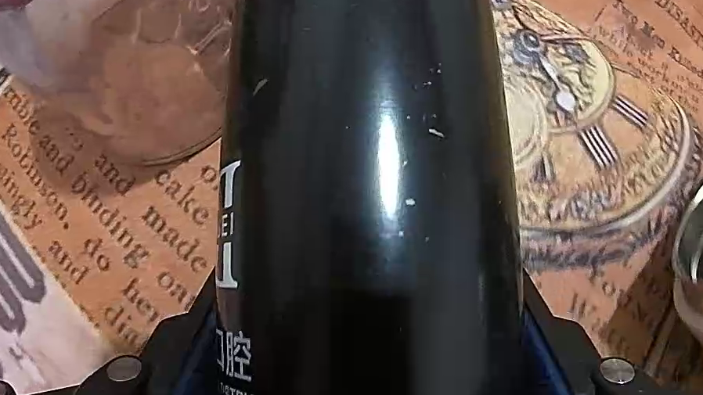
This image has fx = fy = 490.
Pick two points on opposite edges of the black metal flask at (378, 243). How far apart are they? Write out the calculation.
True size ~ 5.5 cm
Opposite edges: (219, 247), (517, 241)
Size in the image = sqrt((517 - 219)**2 + (247 - 241)**2) = 298 px
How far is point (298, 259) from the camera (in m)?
0.075
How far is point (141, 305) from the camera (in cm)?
13.1
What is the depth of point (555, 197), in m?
0.138
